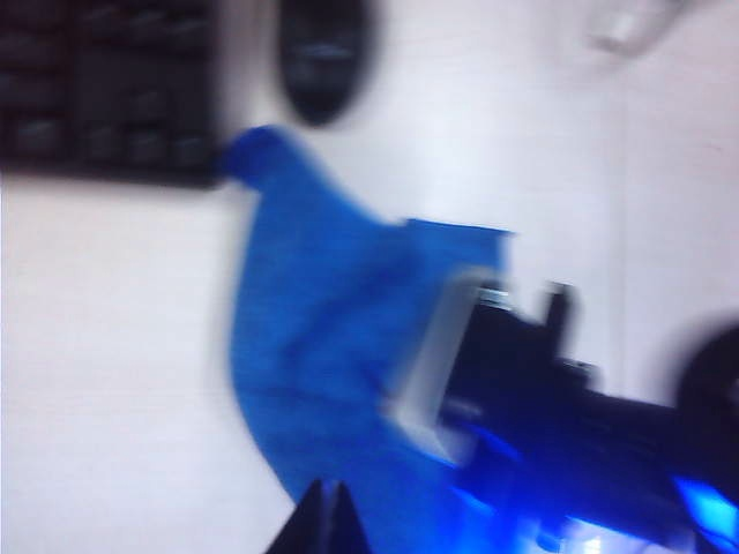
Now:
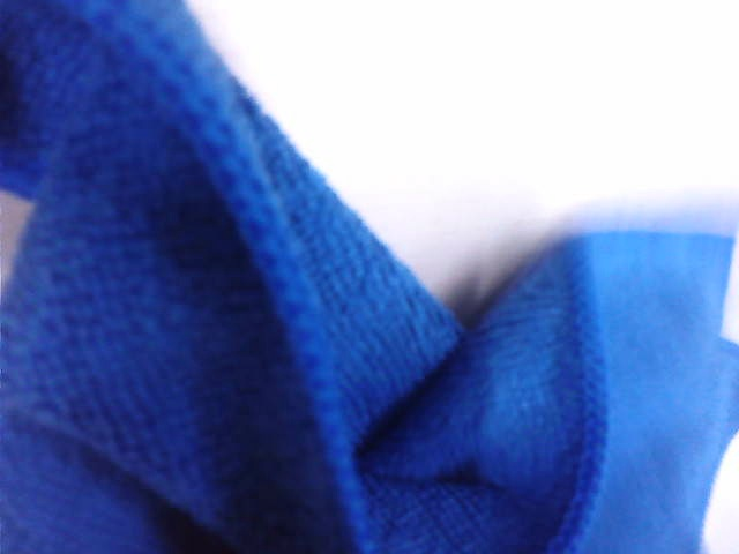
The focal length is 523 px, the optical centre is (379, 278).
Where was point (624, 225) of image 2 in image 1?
[396, 223]
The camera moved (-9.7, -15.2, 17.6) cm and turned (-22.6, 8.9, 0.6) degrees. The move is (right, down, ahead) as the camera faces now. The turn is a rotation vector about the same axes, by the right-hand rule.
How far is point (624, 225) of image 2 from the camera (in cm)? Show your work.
Match in image 1: (396, 223)
Lens distortion: small
With the camera's turn undone = (396, 223) rotated by (22.6, -8.9, -0.6) degrees = (308, -9)
Disparity in x = 308 - 624 = -316 px
Pixels from centre = 308 - 379 = -71 px
Depth = (focal length · move right - pixels from centre · move ahead) / disparity = (523 · (-9.7) - (-71) · 17.6) / (-316) = (-5073.1 - (-1249.6)) / (-316) = -3823.5 / (-316) = 12.1 cm
